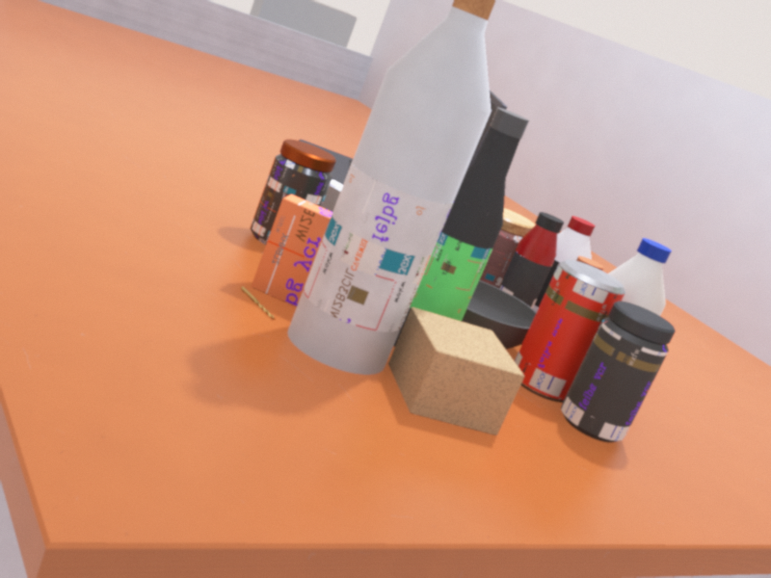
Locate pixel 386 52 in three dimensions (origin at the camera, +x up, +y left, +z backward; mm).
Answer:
(570, -3, -2376)

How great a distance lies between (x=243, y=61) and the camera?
227.0 centimetres

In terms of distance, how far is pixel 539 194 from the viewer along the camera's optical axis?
1863 mm

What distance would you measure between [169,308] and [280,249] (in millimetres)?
139

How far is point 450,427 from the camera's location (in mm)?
775

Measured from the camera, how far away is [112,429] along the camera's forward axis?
22.97 inches

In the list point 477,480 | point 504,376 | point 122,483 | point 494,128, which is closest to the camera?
point 122,483

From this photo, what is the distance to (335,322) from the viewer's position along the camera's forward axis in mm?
788

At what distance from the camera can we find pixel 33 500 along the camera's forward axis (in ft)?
1.62

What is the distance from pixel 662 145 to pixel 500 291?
71.4 cm

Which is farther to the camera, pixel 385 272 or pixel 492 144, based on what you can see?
pixel 492 144

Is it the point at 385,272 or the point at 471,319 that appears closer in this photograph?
the point at 385,272

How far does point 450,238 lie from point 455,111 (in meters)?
0.15

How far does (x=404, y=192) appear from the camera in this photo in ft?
2.48

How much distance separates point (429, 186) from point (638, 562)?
317 mm

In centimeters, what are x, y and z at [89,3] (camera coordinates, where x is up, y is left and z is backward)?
(59.6, 61.8, -205.6)

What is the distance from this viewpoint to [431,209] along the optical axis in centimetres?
76.7

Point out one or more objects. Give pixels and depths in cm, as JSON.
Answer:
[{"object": "jar", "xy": [294, 177], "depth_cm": 101.0}]
